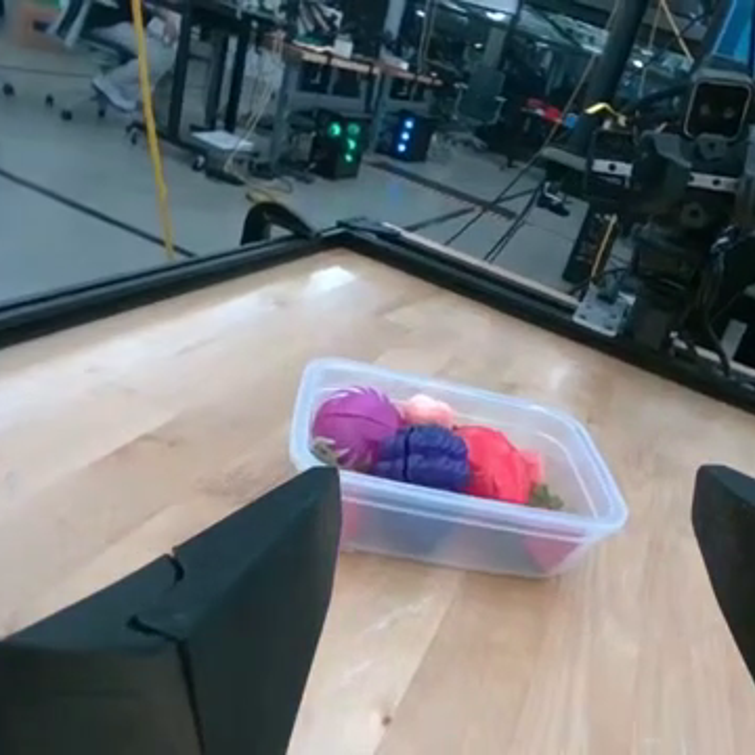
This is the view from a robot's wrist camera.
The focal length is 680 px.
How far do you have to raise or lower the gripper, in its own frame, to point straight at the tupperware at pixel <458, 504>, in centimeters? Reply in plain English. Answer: The up/down offset of the tupperware at pixel <458, 504> from the tool axis, in the end effector's frame, is 10.6 cm down.
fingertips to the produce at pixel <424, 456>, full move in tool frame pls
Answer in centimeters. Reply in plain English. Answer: Using the gripper's own axes, the move from the fingertips to the produce at pixel <424, 456> is 3.0 cm to the left, 9.5 cm down and 21.2 cm forward.
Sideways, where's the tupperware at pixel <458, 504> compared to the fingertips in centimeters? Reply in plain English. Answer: The horizontal offset in the image from the tool tip to the tupperware at pixel <458, 504> is 1.3 cm to the left.
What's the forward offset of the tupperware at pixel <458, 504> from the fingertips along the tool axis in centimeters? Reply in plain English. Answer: The approach depth from the fingertips to the tupperware at pixel <458, 504> is about 18.3 cm.
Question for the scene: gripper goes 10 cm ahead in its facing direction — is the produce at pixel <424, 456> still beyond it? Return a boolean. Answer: True
